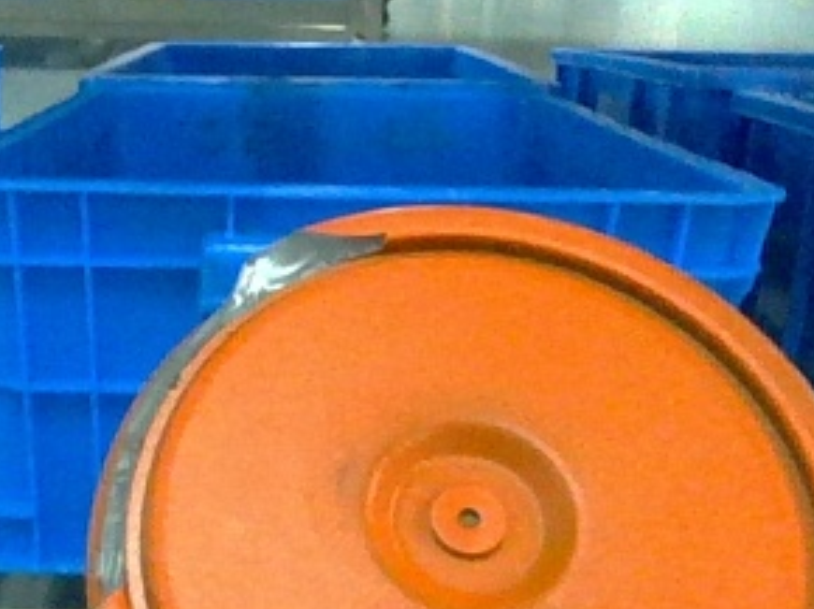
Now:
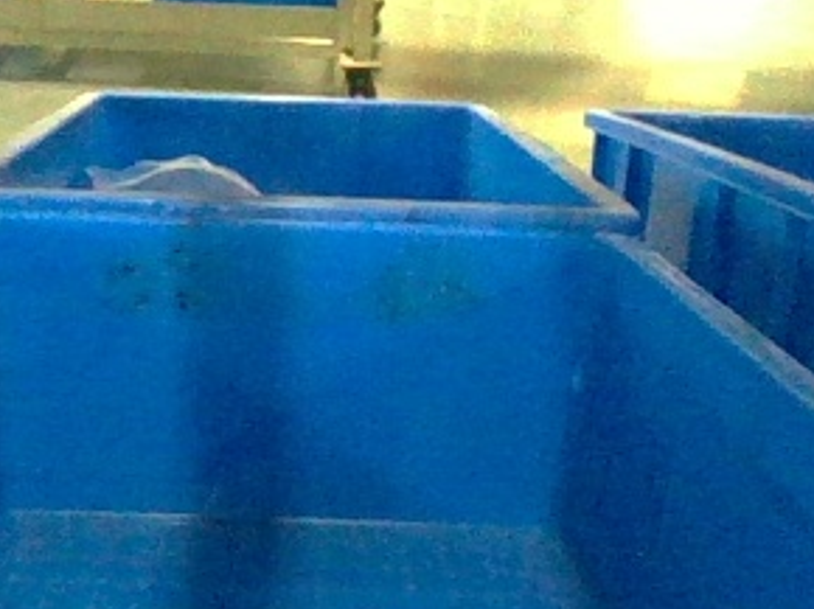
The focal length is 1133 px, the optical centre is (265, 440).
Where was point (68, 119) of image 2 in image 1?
[144, 55]
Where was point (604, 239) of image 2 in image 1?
[535, 95]
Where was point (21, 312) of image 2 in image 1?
[138, 156]
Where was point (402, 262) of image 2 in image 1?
[398, 115]
